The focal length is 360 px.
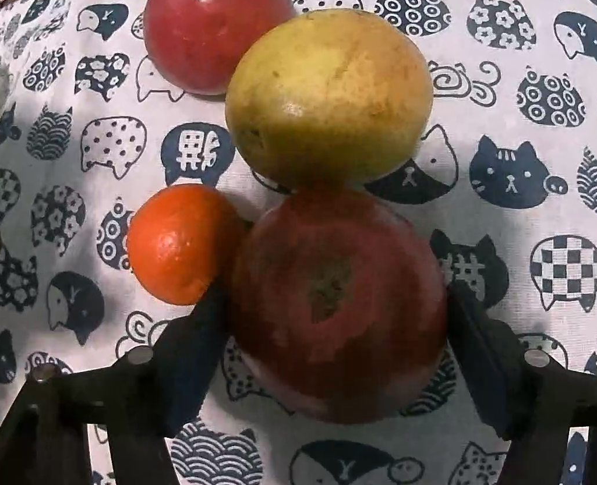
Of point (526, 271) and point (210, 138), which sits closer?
point (526, 271)

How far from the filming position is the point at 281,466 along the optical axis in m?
0.124

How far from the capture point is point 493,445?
0.110 metres

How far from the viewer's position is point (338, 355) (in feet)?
0.277

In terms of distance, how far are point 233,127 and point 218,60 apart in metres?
0.043

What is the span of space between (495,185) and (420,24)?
92mm

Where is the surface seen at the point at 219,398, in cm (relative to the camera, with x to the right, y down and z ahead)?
(-3.4, 6.5, 13.8)

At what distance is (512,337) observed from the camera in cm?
7.9

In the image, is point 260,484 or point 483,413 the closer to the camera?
point 483,413

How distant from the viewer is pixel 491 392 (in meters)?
0.071

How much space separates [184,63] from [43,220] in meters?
0.119

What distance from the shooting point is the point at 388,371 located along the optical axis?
86mm

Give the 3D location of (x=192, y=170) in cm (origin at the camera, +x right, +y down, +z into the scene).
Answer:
(-5.0, -3.3, 16.2)

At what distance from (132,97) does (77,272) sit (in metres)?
0.098

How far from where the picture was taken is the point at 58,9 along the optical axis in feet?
0.641

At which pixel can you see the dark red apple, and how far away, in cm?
(336, 301), 8.5 cm

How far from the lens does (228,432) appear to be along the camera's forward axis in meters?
0.133

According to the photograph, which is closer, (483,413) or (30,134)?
(483,413)
